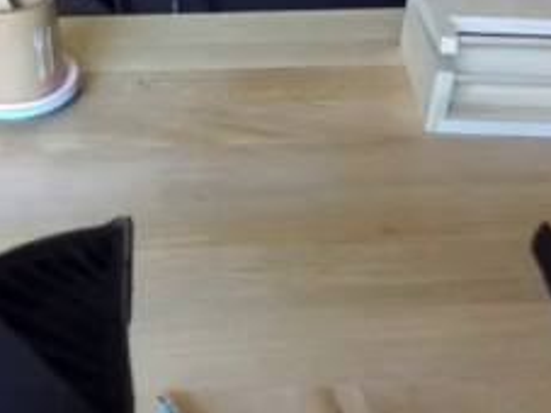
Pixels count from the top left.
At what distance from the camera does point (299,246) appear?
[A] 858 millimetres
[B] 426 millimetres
[B] 426 millimetres
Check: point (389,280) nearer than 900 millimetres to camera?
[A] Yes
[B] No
[A] Yes
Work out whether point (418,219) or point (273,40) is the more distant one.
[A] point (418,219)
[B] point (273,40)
[B] point (273,40)
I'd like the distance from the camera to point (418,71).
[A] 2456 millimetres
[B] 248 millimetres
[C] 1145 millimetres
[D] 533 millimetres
[D] 533 millimetres
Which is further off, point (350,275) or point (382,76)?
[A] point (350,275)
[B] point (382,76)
[B] point (382,76)
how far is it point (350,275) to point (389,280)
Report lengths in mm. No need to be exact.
17 millimetres.
